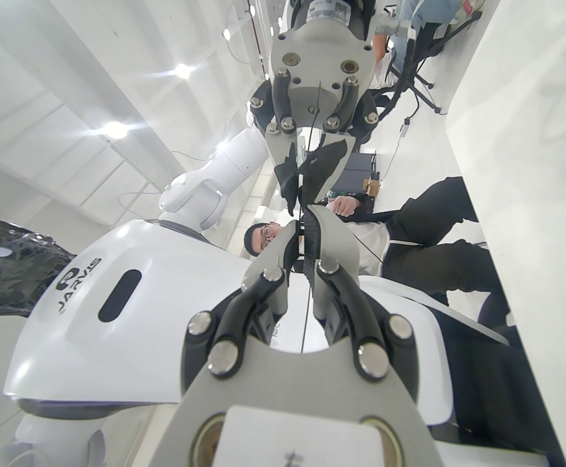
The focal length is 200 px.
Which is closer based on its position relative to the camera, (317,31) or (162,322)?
(317,31)

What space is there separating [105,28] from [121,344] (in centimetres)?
492.0

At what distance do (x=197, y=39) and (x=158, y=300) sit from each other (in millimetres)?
5654

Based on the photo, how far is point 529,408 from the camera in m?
0.37

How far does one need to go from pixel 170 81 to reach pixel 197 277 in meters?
5.13

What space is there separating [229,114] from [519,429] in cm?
614.7

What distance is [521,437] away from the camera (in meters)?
0.35

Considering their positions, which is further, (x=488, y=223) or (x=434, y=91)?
(x=434, y=91)

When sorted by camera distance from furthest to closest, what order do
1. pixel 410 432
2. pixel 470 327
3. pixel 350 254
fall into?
pixel 470 327, pixel 350 254, pixel 410 432

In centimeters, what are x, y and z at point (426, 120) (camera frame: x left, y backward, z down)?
(-152.7, -237.8, -118.7)

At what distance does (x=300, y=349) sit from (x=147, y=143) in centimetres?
502.0

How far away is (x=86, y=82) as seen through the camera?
9.848 feet

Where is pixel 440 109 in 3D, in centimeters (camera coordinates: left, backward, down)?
(-145.4, -203.9, -112.2)

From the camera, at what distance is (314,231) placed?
0.360 ft

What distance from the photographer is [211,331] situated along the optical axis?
0.07m

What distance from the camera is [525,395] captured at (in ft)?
1.25

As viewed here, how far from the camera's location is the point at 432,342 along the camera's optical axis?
266 mm

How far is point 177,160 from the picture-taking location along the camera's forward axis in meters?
4.23

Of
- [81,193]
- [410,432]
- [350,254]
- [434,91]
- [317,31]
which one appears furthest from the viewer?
[81,193]

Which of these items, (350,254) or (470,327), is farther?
(470,327)

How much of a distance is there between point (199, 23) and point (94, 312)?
18.997ft

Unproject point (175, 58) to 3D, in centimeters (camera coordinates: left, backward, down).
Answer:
(242.0, -383.7, -310.6)

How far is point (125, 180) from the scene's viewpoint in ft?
12.69
